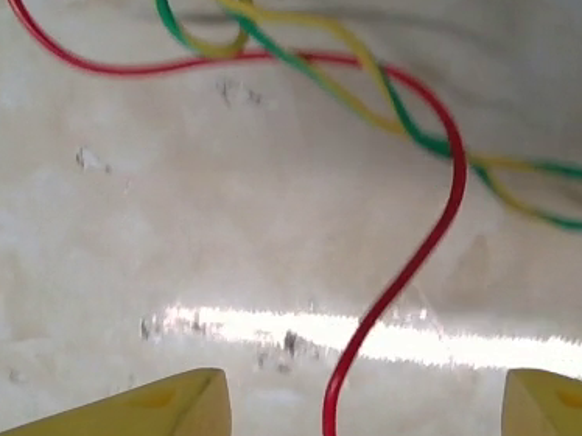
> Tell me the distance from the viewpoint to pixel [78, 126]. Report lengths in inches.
7.3 in.
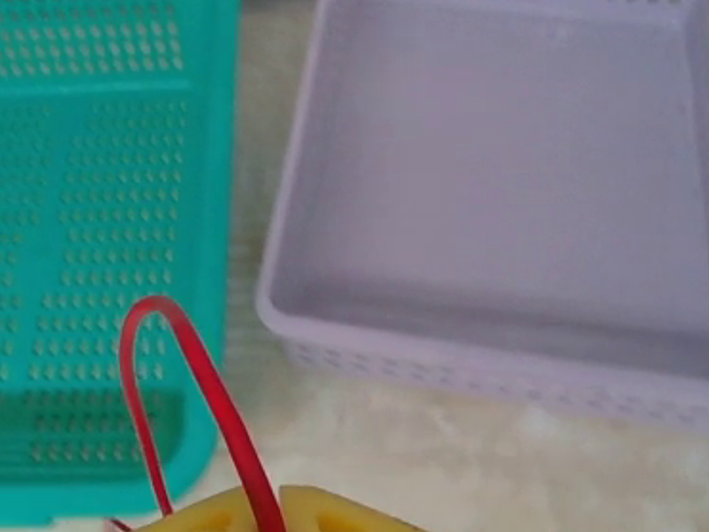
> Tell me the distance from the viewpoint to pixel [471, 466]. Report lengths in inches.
15.8 in.
